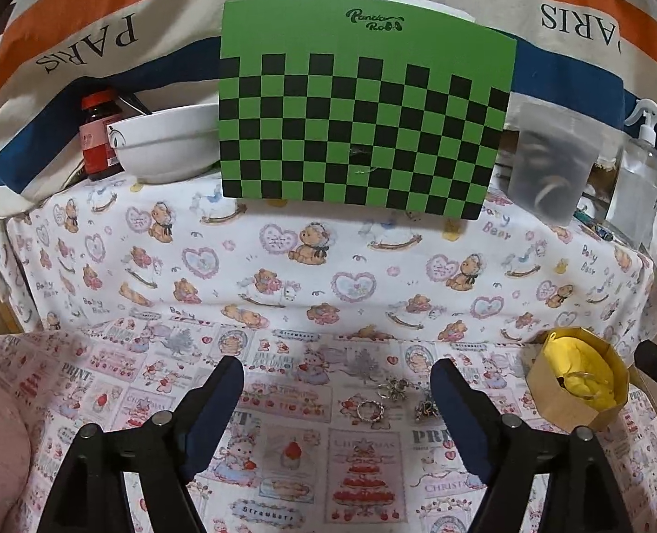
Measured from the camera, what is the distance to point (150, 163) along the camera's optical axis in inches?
6.98

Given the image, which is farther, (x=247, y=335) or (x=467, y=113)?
(x=247, y=335)

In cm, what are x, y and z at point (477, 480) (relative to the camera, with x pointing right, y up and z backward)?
(10.7, -15.2, -14.1)

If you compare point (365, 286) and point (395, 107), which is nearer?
point (395, 107)

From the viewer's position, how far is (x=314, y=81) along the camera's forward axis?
0.133 m

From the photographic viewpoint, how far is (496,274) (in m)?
0.223

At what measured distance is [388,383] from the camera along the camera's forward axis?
22.3 cm

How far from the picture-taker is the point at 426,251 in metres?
0.214

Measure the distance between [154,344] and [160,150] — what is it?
0.583ft

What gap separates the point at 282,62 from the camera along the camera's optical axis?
0.126 metres

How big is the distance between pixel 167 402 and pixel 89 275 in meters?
0.179

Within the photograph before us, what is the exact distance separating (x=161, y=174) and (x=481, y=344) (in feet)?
1.111

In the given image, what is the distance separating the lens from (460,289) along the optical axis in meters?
0.232

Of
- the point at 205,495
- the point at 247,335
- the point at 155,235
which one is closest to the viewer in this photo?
the point at 205,495

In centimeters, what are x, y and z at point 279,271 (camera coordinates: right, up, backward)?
(-4.0, -0.4, -23.0)

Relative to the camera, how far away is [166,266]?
0.766ft

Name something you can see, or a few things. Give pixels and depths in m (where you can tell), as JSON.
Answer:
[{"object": "white bowl", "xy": [164, 144], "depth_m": 0.168}, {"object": "red-capped jar", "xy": [99, 134]}, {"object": "green checkered tissue box", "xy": [364, 118], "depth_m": 0.144}, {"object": "gold octagonal box", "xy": [576, 385]}]

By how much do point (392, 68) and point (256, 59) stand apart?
7.4cm
